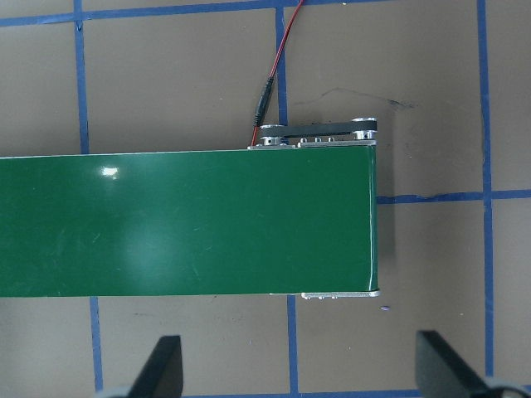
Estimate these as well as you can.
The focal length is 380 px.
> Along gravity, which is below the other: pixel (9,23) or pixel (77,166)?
It's pixel (9,23).
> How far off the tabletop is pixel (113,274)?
It's 0.070 metres up.
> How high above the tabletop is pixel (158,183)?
Its height is 0.067 metres.
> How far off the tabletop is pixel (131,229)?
It's 0.068 metres up.
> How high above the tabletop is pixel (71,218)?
Its height is 0.067 metres.
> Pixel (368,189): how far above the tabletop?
It's 0.071 metres up.
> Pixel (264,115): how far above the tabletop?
It's 0.000 metres up.
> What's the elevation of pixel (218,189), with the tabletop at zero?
It's 0.068 metres up.
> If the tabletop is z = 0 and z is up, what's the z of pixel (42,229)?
It's 0.068 metres up.
